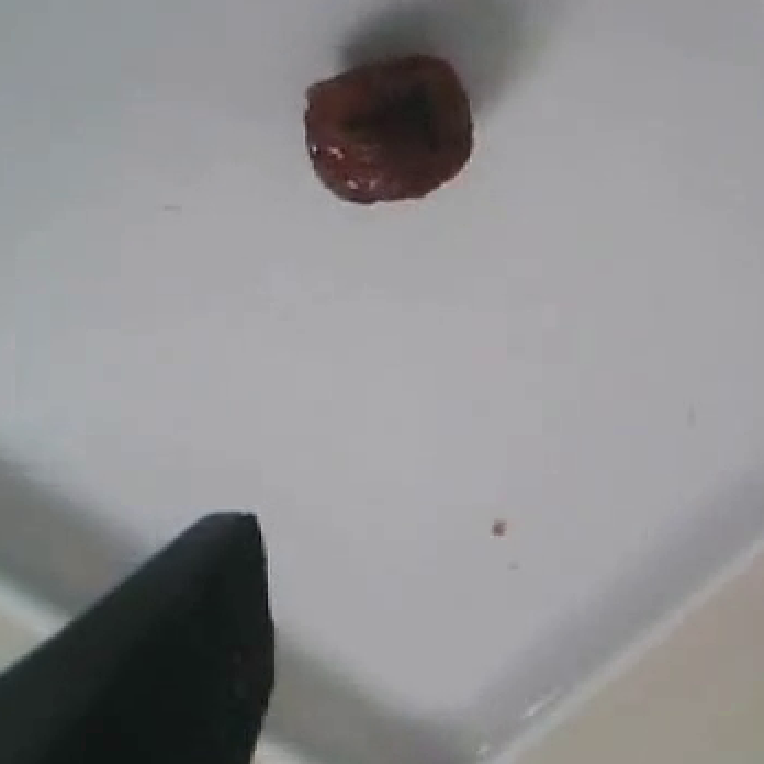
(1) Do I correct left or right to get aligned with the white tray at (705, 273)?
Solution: Relative to my fingers, the white tray at (705, 273) is on my right.
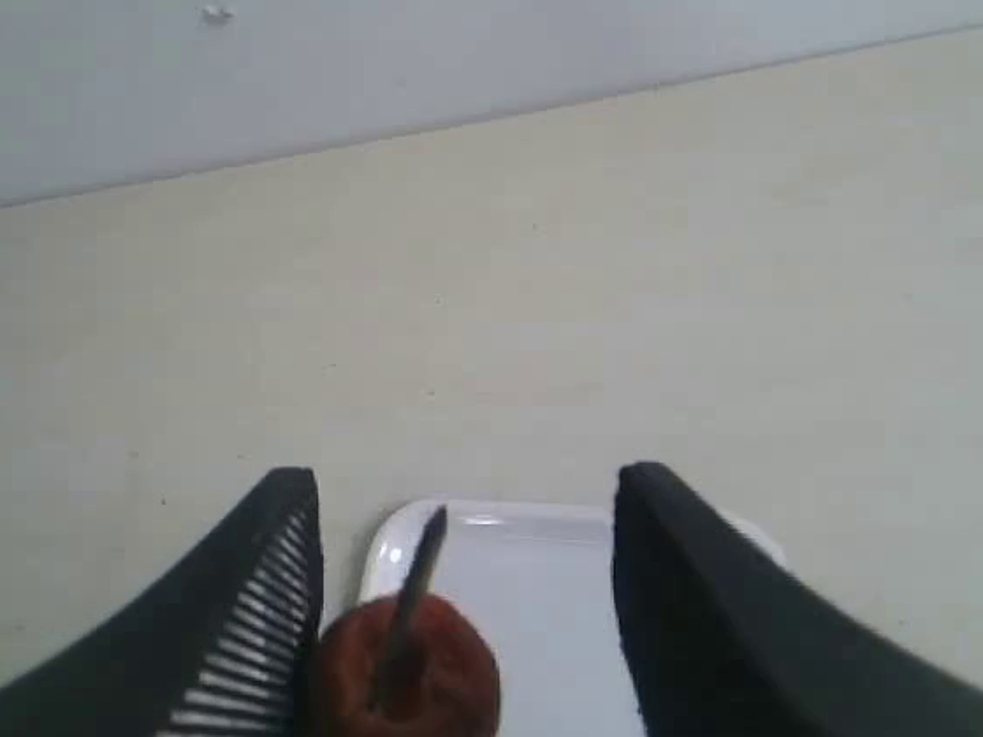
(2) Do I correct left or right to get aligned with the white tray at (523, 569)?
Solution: Relative to my fingers, the white tray at (523, 569) is on my right.
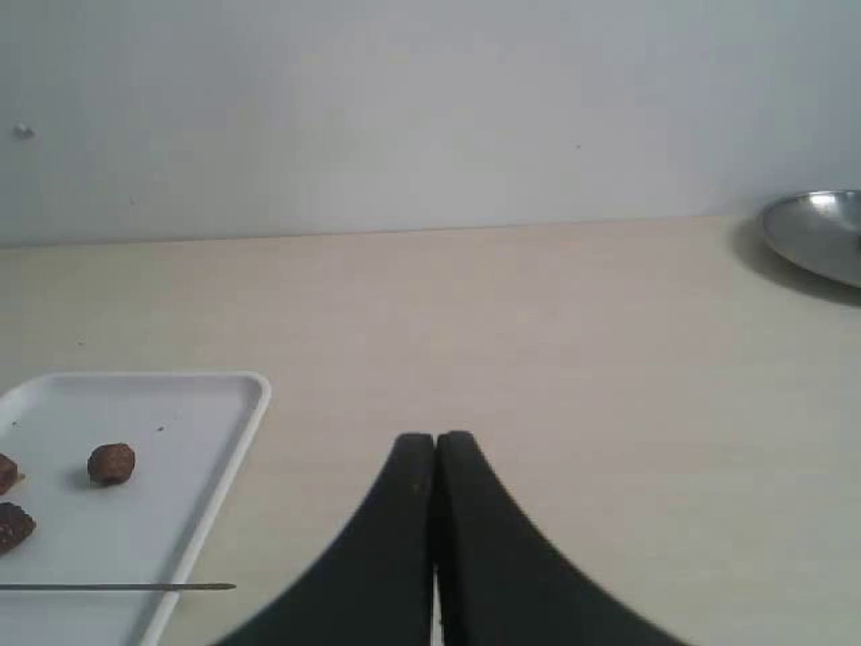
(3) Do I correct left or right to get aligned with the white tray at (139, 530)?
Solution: Relative to my fingers, the white tray at (139, 530) is on my left.
